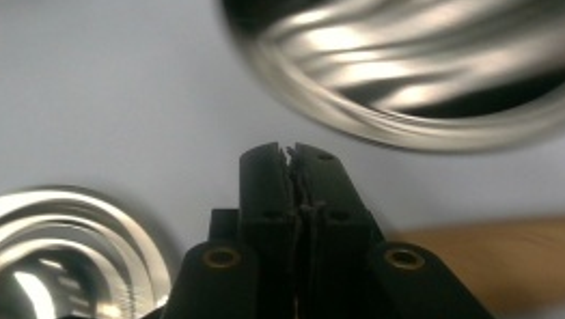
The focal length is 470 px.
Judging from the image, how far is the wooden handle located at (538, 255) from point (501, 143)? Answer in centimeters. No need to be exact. 5
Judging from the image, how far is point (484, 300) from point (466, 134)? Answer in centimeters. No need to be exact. 6
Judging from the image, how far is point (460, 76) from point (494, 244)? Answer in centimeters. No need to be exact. 6
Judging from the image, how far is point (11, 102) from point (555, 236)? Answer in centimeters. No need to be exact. 16
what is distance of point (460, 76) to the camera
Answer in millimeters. 151
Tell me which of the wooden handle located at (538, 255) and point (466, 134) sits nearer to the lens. wooden handle located at (538, 255)
